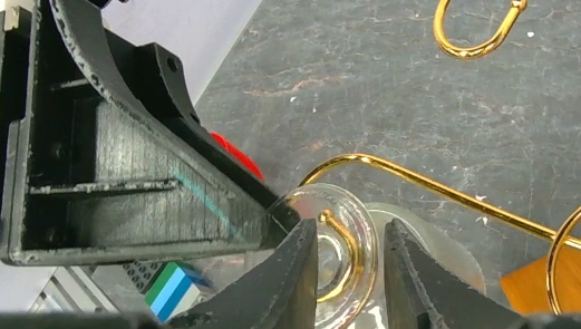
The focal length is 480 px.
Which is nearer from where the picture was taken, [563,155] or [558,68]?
[563,155]

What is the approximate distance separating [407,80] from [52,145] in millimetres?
481

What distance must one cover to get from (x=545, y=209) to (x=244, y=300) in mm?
432

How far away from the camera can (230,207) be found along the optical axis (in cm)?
16.0

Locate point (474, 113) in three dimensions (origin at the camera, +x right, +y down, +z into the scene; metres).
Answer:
(0.207, -0.058, 0.520)

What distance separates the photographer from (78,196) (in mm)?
176

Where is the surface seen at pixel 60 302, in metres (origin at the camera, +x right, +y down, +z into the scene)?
(-0.350, 0.214, 0.791)

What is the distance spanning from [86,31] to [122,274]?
0.619m

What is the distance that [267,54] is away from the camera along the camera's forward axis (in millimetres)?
767

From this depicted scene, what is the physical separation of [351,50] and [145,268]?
0.415 metres

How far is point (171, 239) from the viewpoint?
165 mm

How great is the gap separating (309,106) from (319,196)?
0.491 meters

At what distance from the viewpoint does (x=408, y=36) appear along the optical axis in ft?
2.033

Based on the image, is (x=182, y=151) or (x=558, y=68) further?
(x=558, y=68)

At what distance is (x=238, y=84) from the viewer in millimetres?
777

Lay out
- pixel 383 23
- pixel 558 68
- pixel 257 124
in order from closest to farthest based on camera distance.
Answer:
pixel 558 68 → pixel 383 23 → pixel 257 124

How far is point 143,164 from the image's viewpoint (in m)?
0.174

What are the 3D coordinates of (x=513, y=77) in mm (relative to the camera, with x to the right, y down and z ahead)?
(248, -97, 510)

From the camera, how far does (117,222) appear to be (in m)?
0.173

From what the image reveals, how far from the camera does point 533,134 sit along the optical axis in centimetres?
47.0

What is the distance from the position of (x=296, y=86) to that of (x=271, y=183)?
14.9 centimetres

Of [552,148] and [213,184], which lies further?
[552,148]

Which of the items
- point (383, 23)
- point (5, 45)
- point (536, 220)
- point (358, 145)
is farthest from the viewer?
point (383, 23)
